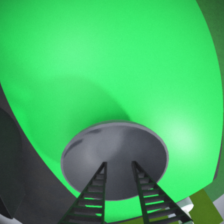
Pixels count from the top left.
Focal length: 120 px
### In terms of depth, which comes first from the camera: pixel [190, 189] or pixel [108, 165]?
Pixel [108, 165].

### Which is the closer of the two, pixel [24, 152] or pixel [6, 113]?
Pixel [6, 113].

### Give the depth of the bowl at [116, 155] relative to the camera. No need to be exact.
0.18 metres.

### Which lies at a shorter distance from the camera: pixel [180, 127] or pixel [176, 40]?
Pixel [176, 40].

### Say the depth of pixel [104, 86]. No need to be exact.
0.15 metres.

